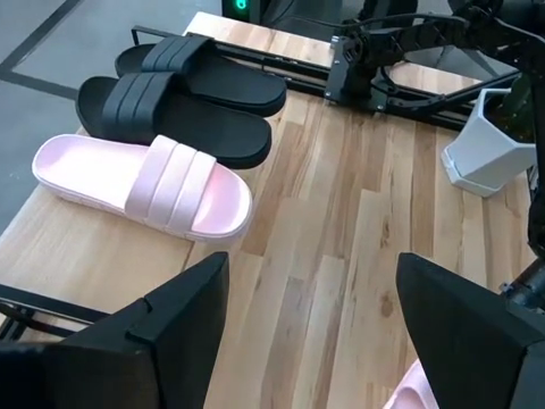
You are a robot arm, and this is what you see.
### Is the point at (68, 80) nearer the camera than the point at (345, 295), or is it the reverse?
I'd say the point at (345, 295).

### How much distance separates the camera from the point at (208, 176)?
The point at (208, 176) sits about 41.2 cm away.

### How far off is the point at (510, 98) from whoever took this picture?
Close to 56.7 cm.

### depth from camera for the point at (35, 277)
About 51.8 cm.

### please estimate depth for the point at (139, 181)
41.6 cm or so.

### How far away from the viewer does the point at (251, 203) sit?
Roughly 42.4 cm.

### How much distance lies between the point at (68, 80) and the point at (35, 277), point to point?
178.9 cm or so.

